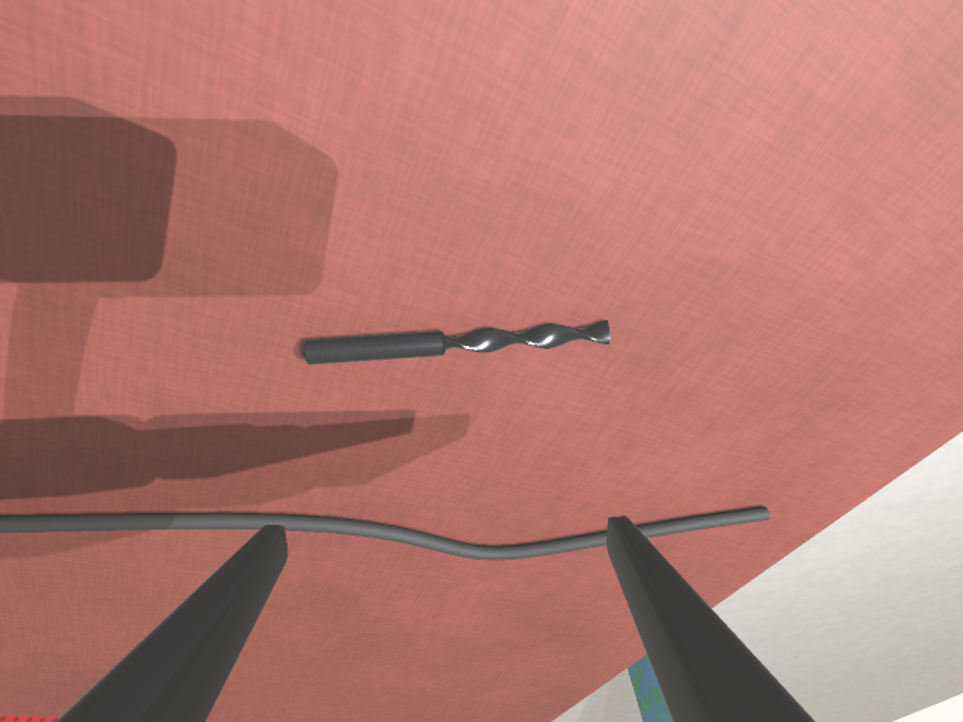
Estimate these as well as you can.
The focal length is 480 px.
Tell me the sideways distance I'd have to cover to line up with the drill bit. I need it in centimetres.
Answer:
0.3 cm left.
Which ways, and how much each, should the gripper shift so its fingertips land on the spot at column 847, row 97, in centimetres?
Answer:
9.7 cm right, then 9.3 cm up, then 4.1 cm forward.
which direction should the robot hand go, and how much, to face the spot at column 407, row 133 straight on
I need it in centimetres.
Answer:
1.0 cm left, then 8.4 cm up.
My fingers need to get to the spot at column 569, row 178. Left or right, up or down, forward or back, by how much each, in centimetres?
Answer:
3.1 cm right, then 7.5 cm up, then 4.3 cm forward.
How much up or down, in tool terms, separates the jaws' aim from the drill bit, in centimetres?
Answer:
3.0 cm up.
